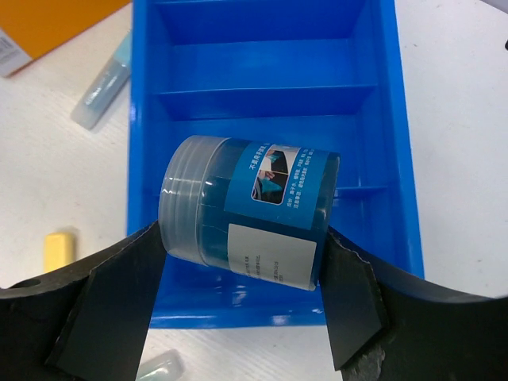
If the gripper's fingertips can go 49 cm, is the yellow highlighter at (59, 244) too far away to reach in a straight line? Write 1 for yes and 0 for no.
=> 0
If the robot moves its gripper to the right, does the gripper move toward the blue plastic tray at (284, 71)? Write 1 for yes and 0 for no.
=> 1
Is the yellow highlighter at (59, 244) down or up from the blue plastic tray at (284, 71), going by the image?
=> Down
